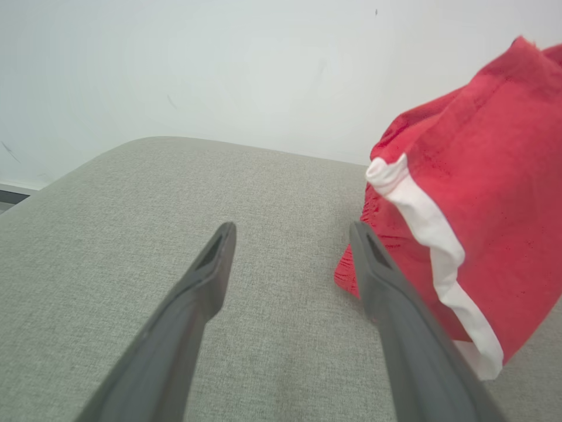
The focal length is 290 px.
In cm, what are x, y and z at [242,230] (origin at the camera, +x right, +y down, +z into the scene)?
(-3.7, 1.9, 27.6)

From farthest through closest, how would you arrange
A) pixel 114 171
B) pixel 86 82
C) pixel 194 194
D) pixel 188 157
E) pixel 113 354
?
pixel 86 82 > pixel 188 157 > pixel 114 171 > pixel 194 194 > pixel 113 354

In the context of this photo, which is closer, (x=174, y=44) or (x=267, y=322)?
(x=267, y=322)

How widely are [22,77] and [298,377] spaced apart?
2.783 feet

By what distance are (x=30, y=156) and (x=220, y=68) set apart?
0.557 metres

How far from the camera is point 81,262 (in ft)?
0.754

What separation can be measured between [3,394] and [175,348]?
18.1cm

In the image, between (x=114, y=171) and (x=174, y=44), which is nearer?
(x=114, y=171)

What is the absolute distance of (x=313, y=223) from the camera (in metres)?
0.294

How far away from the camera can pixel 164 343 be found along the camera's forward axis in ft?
0.202

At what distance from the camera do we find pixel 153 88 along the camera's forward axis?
0.617 meters

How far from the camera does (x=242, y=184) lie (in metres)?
0.351

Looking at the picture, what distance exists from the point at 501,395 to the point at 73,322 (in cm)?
29.9

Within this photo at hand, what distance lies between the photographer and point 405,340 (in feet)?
0.208

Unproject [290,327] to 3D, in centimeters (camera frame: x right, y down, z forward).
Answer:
(0.7, 8.5, 19.9)

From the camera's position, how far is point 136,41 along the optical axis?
578 millimetres

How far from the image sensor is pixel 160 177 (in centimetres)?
35.3

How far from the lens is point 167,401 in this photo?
0.185ft

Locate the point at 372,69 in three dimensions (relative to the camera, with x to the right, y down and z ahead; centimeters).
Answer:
(18.2, -28.3, 56.1)

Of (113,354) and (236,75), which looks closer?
(113,354)

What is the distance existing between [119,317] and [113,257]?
6.2 cm

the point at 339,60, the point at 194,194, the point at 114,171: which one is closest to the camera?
the point at 194,194

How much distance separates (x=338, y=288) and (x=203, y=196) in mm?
184
